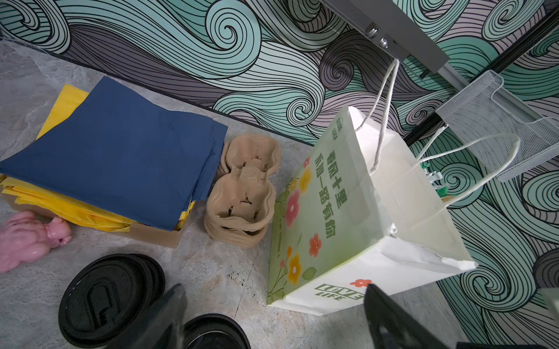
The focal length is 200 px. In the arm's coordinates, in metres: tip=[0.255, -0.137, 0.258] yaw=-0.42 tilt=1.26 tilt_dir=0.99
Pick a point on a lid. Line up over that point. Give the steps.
Lid: at (212, 331)
Where the gripper would land: (209, 333)
Gap right in the image ≈ 0.004 m
Gap up in the image ≈ 0.002 m
Image right, in the arm's axes = (cos(yaw), sin(yaw)) = (cos(-0.42), sin(-0.42)) = (0.913, -0.408)
Image up, in the arm's axes = (-sin(yaw), cos(yaw)) = (0.408, 0.913)
Move = gap right × image right + gap up × image up = 0.004 × (0.913, -0.408) + 0.002 × (0.408, 0.913) = (0.004, 0.000) m
New position = tip + move = (0.255, -0.137) + (0.004, 0.000) = (0.259, -0.137) m
Length of the move = √(0.004² + 0.000²) = 0.004 m
Lined up before moving (within 0.02 m)? 0.004 < 0.02, so yes
